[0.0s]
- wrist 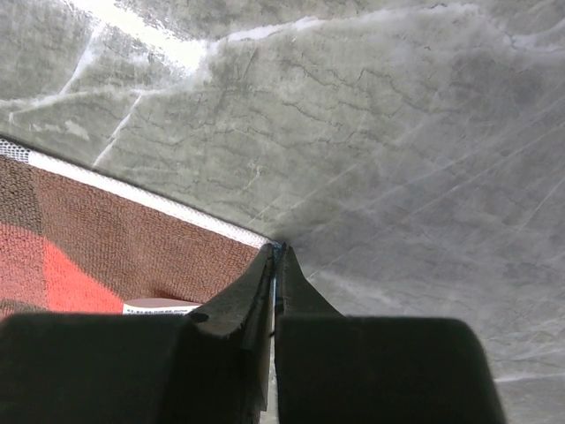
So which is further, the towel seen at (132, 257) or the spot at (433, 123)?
The towel seen at (132, 257)
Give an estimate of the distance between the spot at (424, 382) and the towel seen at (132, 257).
15.7 centimeters
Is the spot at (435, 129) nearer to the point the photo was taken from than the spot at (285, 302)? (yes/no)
No
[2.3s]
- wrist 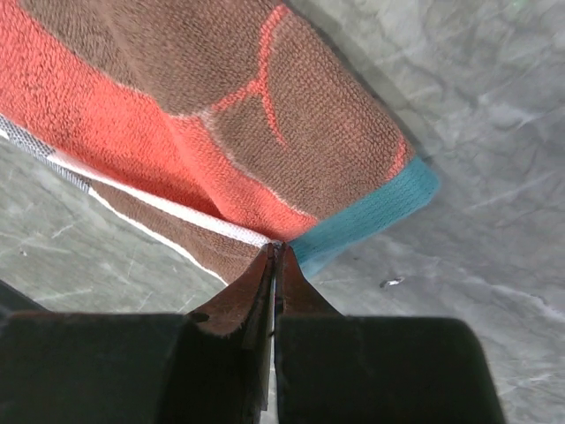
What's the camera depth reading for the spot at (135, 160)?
14.9 centimeters
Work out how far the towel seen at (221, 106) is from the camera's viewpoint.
12.1 centimeters
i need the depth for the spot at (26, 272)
27.2 centimeters
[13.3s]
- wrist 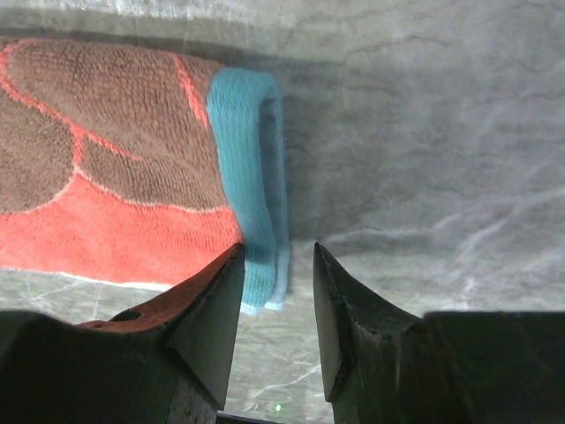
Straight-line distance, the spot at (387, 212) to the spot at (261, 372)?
19.3 centimeters
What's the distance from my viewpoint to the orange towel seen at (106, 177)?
12.8 centimeters
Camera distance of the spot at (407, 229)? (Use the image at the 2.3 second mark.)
14.0 centimeters
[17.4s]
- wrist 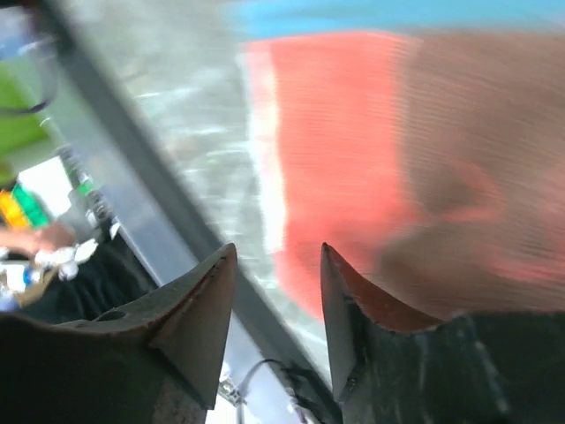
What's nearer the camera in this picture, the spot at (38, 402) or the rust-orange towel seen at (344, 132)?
The spot at (38, 402)
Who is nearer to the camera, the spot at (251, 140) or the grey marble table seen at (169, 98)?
The spot at (251, 140)
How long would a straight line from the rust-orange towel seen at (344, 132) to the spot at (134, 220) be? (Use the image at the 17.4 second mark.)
54.5 centimeters
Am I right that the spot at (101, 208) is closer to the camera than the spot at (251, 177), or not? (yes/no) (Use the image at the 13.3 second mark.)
No
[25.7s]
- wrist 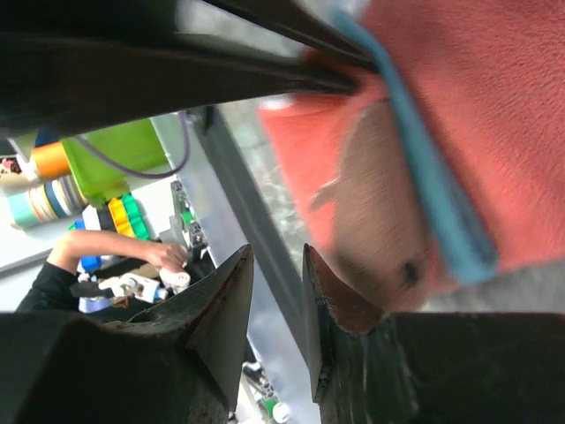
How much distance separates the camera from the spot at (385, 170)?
13.2 centimeters
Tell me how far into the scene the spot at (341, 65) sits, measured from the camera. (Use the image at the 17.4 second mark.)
12.9 centimeters
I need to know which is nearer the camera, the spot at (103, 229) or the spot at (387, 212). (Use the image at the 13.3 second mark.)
The spot at (387, 212)
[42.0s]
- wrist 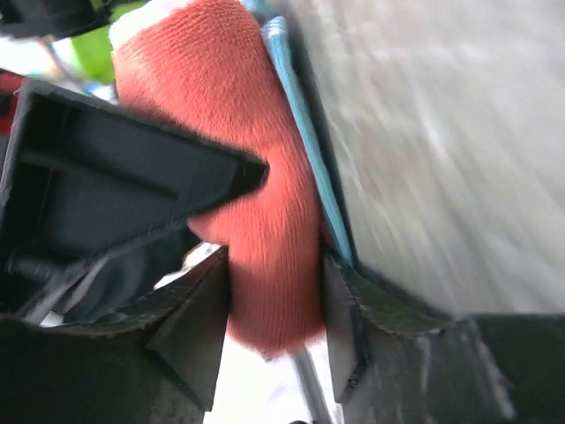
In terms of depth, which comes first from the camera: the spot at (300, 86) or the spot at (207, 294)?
The spot at (207, 294)
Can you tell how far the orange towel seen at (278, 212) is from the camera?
12.2 centimeters
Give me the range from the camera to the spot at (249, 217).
12.4 centimeters
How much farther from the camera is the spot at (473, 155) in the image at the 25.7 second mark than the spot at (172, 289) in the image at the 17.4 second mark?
2.7 centimeters
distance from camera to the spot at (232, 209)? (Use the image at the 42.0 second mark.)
12.6 centimeters
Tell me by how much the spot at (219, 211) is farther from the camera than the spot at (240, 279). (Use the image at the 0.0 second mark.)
3.9 centimeters
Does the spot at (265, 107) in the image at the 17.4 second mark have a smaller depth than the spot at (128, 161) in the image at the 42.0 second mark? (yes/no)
No
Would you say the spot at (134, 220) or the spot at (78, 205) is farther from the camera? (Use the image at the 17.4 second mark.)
The spot at (78, 205)
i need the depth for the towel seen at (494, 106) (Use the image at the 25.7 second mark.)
11.1 centimeters
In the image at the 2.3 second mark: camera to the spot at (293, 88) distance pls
11.2 centimeters
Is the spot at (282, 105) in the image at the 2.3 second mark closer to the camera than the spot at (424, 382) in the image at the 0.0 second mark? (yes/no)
No
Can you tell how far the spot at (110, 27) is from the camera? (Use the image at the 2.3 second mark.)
11.9 centimeters
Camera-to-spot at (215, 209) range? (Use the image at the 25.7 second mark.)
59.9 centimeters
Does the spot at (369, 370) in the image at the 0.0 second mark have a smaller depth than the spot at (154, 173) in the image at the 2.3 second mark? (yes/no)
Yes
